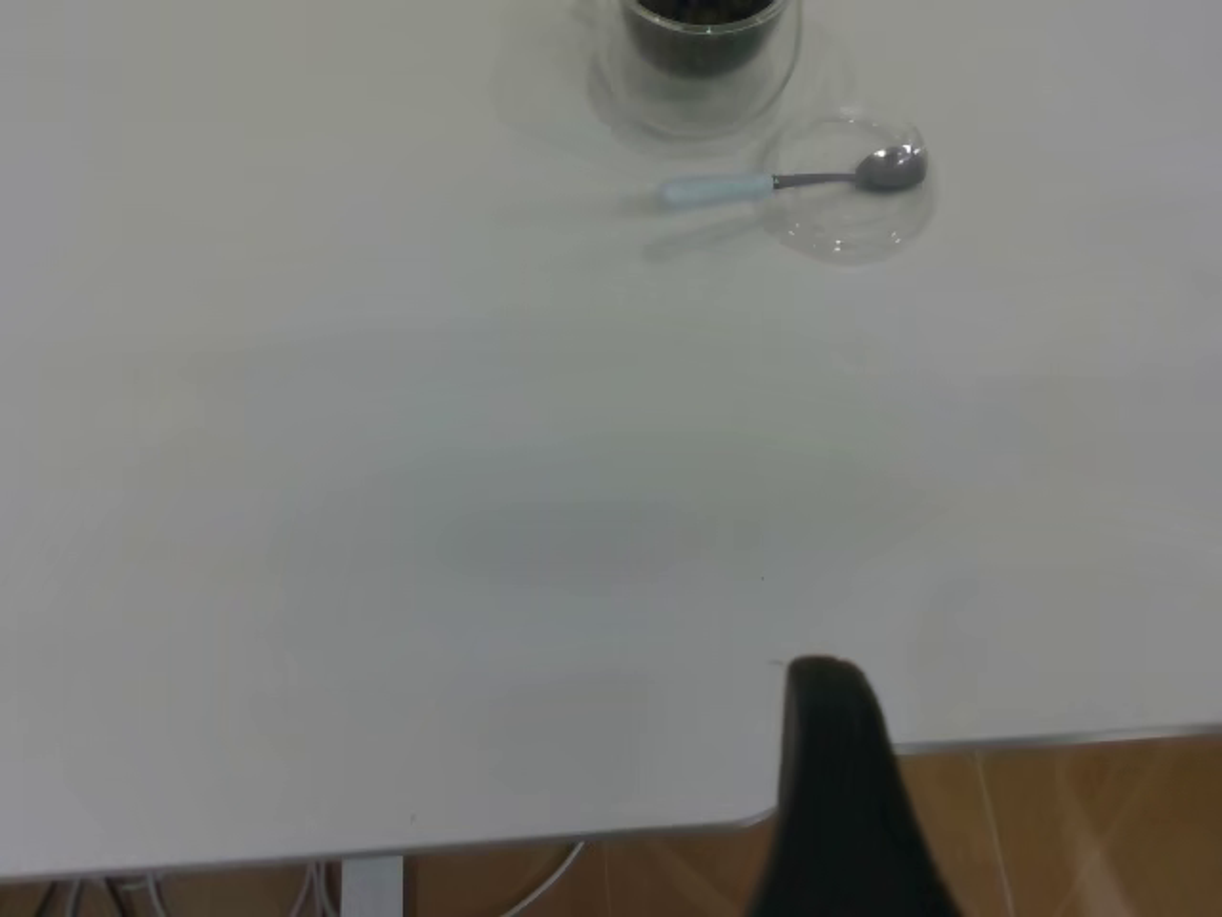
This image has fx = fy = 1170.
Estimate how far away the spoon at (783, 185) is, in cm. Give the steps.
Actual size ≈ 13.3 cm
Edge pixels: (664, 203), (926, 164)
Size in pixels = √((926 - 664)² + (203 - 164)²) = 265 px
Distance from the camera = focal length · actual size / size in pixels = 1170 · 13.3 / 265 = 58.7 cm
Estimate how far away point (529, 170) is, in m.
0.584
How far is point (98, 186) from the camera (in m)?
0.574
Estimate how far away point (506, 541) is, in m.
0.500
